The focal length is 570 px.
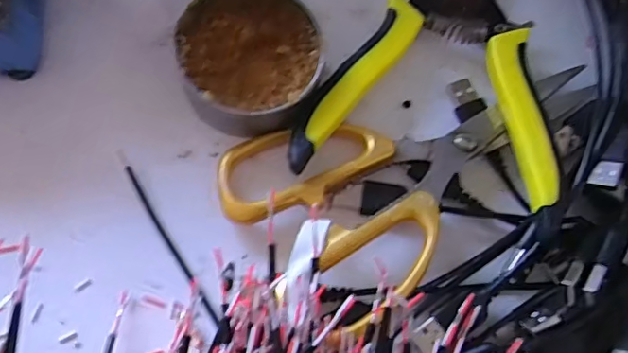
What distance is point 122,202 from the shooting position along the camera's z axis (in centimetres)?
24.5

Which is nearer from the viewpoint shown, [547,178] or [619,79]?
[547,178]

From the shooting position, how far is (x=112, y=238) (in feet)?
0.794

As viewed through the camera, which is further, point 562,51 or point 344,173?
point 562,51

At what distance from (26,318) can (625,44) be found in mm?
290

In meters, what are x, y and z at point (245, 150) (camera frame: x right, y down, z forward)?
(-0.030, -0.012, 0.253)

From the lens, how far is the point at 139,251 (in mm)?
242

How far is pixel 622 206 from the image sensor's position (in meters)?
0.239

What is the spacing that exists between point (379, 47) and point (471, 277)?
11.0 centimetres

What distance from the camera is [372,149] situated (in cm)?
25.2

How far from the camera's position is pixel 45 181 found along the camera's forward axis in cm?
24.9

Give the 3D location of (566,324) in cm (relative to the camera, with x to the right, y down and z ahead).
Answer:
(10.1, 5.9, 22.8)

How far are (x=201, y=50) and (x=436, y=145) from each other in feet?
0.368

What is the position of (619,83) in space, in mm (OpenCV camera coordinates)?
(141, -43, 261)

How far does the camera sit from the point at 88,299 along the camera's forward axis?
0.775 feet

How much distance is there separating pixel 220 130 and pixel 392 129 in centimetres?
8.0

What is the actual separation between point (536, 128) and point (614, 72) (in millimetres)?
54

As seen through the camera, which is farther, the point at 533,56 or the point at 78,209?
the point at 533,56

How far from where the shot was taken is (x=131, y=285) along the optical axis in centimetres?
23.9

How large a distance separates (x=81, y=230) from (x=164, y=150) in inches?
1.89

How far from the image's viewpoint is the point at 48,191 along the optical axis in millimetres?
247
